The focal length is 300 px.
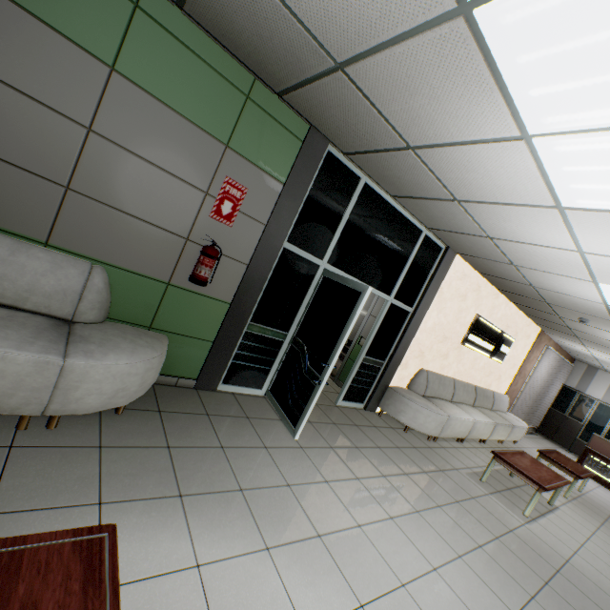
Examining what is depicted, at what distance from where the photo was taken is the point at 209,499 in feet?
7.40

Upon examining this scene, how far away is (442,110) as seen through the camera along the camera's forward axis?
86.5 inches

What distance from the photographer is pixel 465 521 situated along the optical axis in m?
3.55

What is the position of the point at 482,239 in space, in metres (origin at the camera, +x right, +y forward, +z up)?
(2.49, 4.27, 0.91)

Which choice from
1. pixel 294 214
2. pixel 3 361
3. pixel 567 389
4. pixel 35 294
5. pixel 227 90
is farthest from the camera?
pixel 567 389

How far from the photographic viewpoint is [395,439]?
4.95 m

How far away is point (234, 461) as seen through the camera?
277 cm

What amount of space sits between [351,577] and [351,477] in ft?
3.92

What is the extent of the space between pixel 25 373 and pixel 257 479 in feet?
6.26

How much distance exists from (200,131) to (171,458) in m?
2.89

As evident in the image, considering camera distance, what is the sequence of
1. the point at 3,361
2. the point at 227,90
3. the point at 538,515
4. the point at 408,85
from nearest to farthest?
the point at 3,361 → the point at 408,85 → the point at 227,90 → the point at 538,515

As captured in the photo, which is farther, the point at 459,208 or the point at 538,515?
the point at 538,515

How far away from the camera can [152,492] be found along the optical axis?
2105mm

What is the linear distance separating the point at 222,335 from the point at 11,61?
2.75m

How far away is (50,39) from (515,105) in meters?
3.19

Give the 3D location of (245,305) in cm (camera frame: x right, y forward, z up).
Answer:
(-71, 366, -1)

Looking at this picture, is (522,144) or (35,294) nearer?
(522,144)

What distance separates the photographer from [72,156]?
244cm

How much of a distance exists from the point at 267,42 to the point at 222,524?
3570 mm

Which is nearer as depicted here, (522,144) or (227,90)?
(522,144)

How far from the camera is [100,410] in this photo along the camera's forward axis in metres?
2.39

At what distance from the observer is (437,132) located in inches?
97.0

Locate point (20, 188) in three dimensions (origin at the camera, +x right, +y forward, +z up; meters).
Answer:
(-2.18, 2.34, 0.89)
